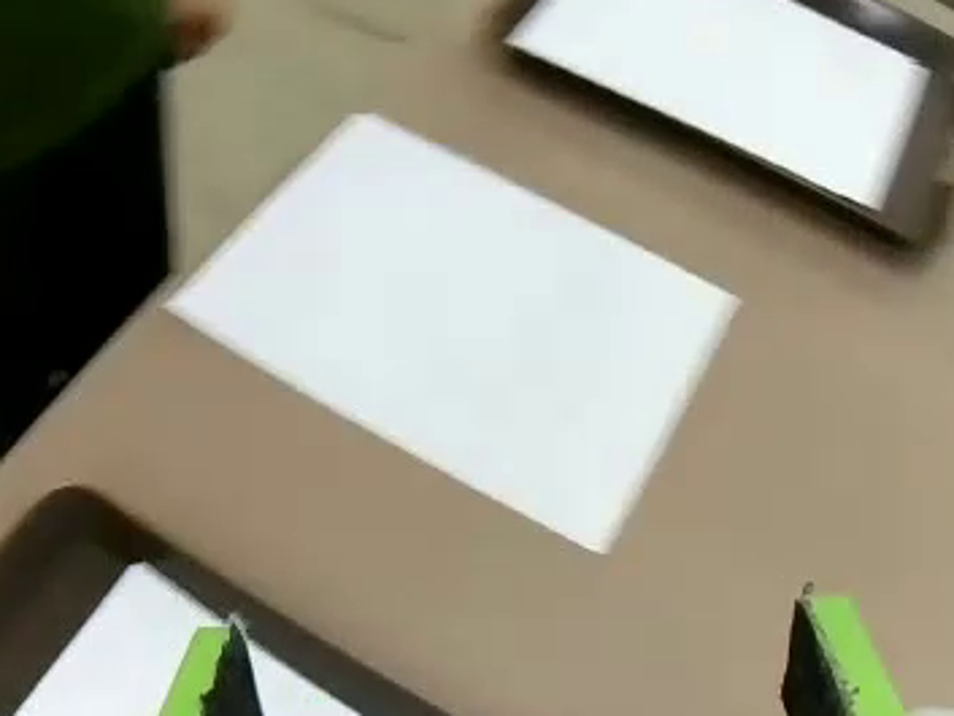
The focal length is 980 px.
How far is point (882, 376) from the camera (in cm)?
61.5
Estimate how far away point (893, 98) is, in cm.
77.3
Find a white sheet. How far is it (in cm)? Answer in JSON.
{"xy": [490, 330], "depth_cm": 59.8}
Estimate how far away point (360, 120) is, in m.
0.686
